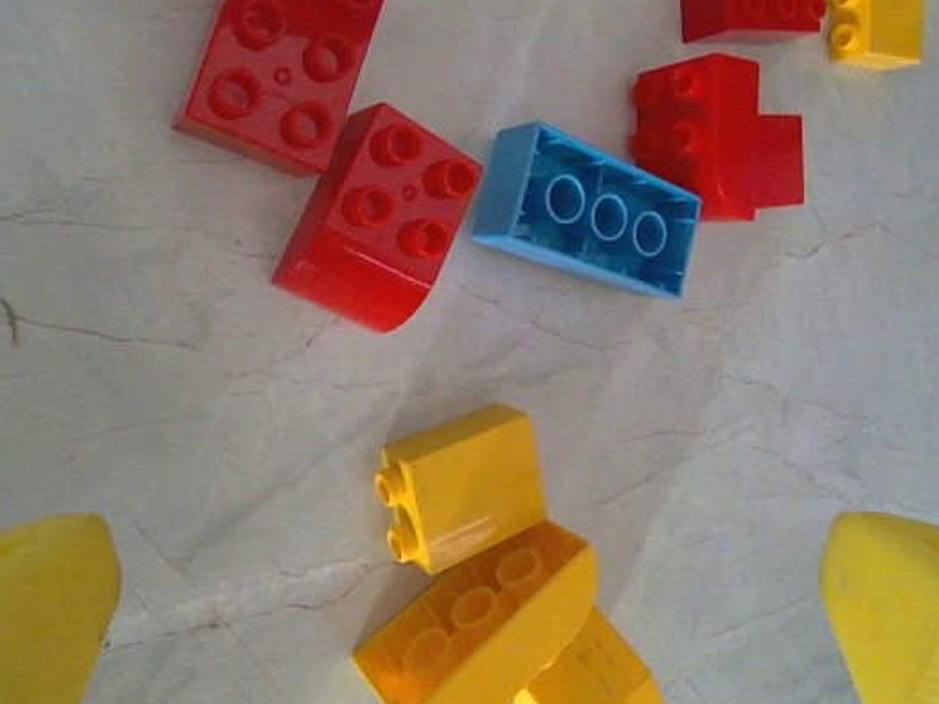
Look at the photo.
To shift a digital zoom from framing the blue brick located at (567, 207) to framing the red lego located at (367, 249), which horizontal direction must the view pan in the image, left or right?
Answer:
left
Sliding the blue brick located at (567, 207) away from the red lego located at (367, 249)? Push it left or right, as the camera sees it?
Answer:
right
